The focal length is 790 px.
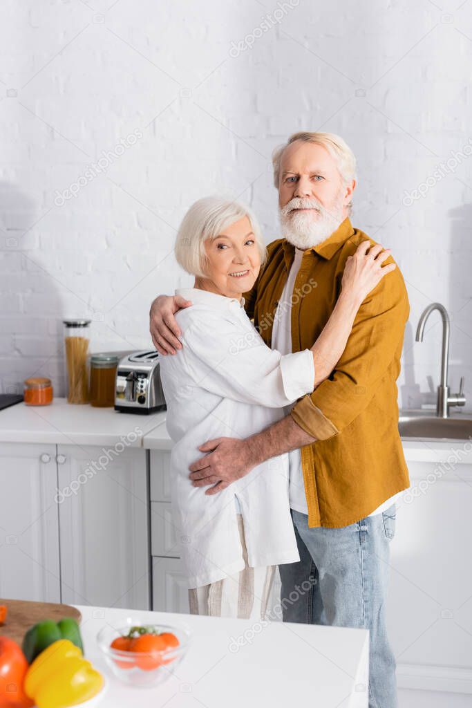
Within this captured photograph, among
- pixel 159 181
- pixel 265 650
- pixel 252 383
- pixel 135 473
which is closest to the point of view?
pixel 265 650

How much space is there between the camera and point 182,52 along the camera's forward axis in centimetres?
261

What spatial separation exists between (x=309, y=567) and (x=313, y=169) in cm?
94

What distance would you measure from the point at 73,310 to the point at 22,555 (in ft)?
2.87

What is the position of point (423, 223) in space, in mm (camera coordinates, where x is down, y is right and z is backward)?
(-418, 601, -2525)

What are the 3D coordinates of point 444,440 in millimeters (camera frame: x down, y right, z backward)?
(250, 606, -2283)

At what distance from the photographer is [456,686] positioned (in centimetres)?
223

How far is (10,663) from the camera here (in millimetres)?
926

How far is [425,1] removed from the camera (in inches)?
95.7

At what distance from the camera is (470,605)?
2.20m

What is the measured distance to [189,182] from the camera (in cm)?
267

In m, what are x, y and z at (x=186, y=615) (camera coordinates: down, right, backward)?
(0.41, -0.08, -1.24)

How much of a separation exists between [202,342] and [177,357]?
7 cm

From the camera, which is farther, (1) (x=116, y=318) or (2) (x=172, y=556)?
(1) (x=116, y=318)

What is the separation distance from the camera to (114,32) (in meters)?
2.64

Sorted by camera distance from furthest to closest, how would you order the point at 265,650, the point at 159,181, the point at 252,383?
the point at 159,181
the point at 252,383
the point at 265,650

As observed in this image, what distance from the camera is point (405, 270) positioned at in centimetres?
255

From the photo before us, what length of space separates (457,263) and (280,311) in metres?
0.92

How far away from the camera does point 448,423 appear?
2.50m

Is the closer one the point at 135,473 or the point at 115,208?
the point at 135,473

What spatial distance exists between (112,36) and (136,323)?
97 cm

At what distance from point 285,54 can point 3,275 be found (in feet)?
4.08

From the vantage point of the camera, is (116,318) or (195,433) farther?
(116,318)
